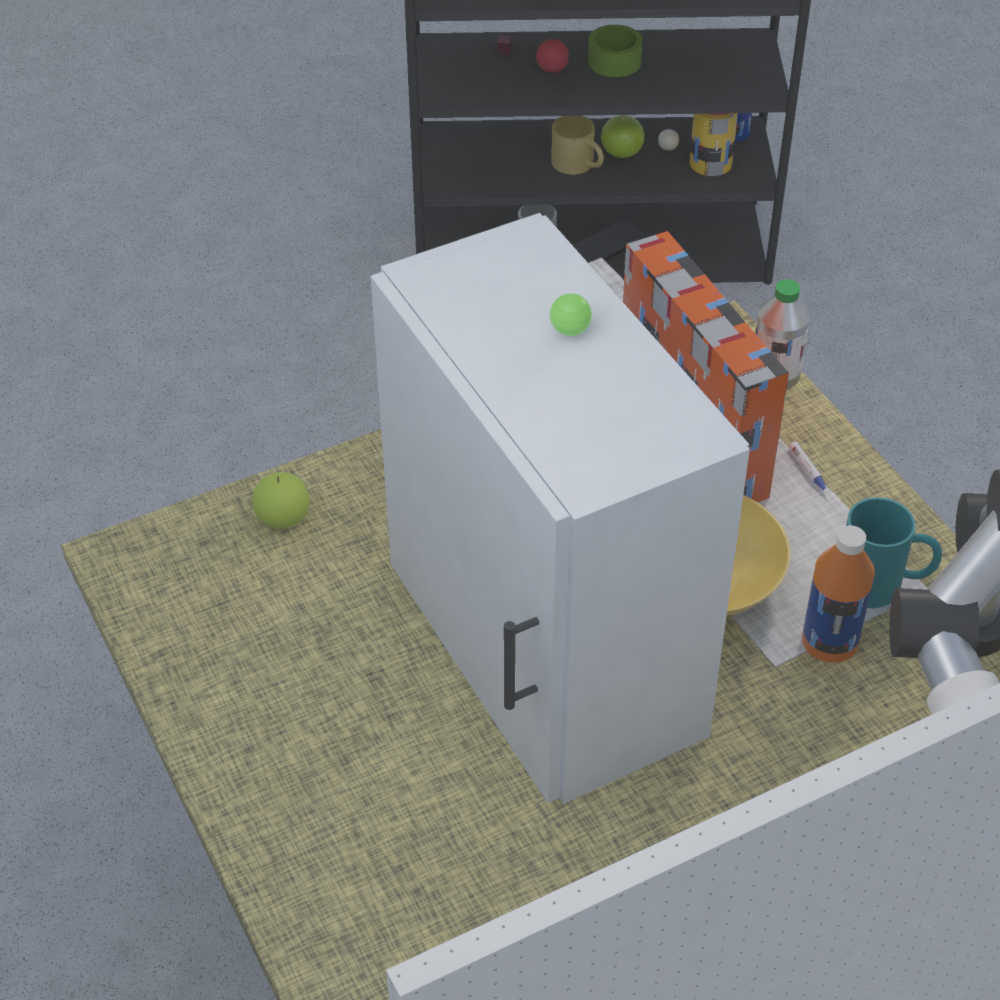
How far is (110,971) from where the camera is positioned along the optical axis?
8.251ft

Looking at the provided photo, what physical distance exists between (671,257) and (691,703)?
1.905 feet

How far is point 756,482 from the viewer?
2.153 meters

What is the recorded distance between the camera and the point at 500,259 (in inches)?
71.43

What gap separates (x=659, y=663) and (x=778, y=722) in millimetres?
231

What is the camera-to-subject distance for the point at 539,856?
184.9 cm

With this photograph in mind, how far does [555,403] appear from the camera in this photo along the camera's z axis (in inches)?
65.83

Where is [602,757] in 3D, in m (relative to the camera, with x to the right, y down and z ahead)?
(0.106, 0.265, 1.867)

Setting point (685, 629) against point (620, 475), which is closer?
point (620, 475)

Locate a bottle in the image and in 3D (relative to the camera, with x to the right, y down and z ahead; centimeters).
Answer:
[838, 598], at (36.2, 10.5, 193.8)

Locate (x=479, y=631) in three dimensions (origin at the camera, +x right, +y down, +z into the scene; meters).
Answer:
(-0.021, 0.137, 1.892)

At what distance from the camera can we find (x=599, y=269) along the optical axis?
2483mm

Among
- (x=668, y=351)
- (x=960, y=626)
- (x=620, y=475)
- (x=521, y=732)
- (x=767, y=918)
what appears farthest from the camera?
(x=668, y=351)

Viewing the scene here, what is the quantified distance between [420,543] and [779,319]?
0.578 meters

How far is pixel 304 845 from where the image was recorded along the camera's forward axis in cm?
185.8

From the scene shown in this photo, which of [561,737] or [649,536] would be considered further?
[561,737]

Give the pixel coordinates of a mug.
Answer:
[895, 544]

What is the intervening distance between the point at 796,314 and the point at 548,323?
1.949 feet

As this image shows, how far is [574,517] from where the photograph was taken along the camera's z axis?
157.4 centimetres
